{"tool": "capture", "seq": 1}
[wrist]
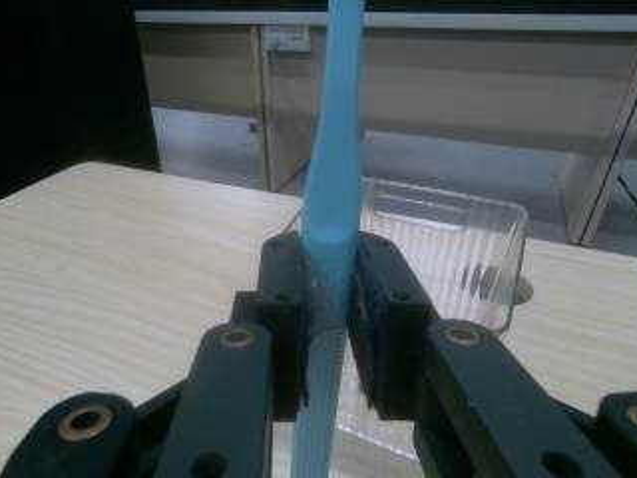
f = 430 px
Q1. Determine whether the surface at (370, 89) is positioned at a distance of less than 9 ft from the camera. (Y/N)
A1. Y

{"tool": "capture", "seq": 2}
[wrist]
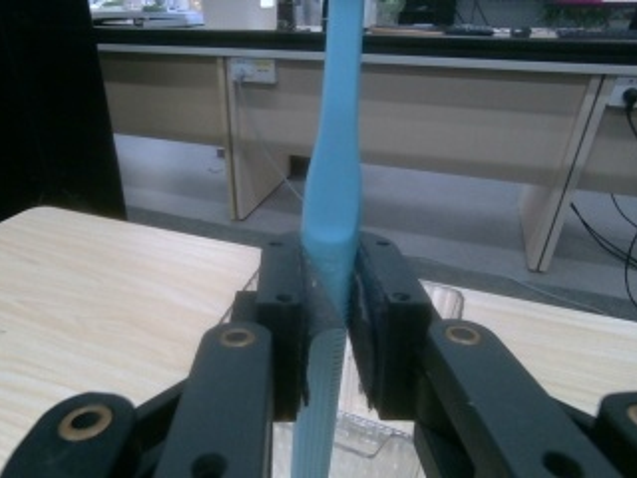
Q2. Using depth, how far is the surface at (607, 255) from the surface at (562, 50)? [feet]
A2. The direct distance between the surface at (607, 255) and the surface at (562, 50) works out to 2.8 ft.

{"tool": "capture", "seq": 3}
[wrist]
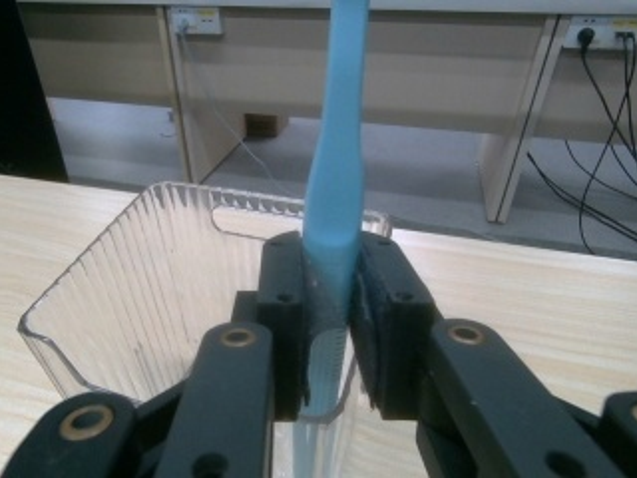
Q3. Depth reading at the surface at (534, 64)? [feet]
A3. Along the camera's viewing axis, the surface at (534, 64) is 4.1 ft out.

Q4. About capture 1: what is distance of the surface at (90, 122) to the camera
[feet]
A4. The camera sees the surface at (90, 122) at a depth of 4.3 ft.

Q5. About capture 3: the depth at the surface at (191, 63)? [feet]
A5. From the lens, the surface at (191, 63) is about 4.7 ft away.

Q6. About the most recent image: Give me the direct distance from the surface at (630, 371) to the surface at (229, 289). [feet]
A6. The straight-line distance between the surface at (630, 371) and the surface at (229, 289) is 0.8 ft.

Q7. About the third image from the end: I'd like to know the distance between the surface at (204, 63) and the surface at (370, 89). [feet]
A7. The Euclidean distance from the surface at (204, 63) to the surface at (370, 89) measures 2.1 ft.

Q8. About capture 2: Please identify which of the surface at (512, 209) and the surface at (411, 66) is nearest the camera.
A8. Of the surface at (512, 209) and the surface at (411, 66), nearest the camera position is the surface at (411, 66).

